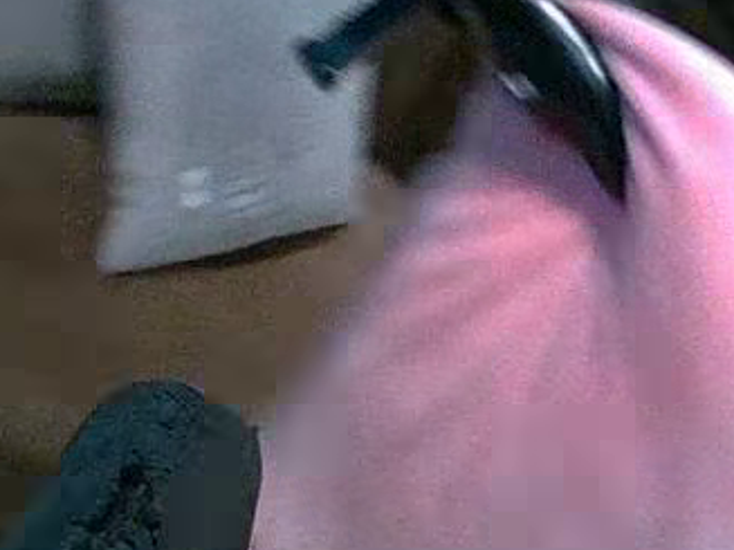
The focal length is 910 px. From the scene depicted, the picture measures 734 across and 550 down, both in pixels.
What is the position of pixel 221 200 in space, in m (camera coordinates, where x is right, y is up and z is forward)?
(-0.123, 0.061, 0.813)

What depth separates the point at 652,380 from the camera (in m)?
0.222

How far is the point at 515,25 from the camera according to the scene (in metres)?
0.245

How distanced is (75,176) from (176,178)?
0.171 meters

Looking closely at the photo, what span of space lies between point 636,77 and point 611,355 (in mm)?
70

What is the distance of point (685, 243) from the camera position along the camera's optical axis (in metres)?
0.217

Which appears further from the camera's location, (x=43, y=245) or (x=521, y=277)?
(x=43, y=245)

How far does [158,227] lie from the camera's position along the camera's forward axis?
819 mm

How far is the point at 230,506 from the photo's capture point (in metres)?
0.087

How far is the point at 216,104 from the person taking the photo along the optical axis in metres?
0.765

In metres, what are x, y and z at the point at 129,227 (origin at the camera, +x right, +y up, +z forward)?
(-0.201, 0.037, 0.823)

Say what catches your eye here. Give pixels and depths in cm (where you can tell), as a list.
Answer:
- pillow (607,414): 22.9 cm
- pale cushion (212,57)

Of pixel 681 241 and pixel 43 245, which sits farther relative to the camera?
pixel 43 245

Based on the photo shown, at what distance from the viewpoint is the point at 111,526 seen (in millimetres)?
71

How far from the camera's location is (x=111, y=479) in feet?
0.244

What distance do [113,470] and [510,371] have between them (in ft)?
0.598

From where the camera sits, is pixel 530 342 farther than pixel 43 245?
No

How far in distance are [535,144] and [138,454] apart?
0.189 meters
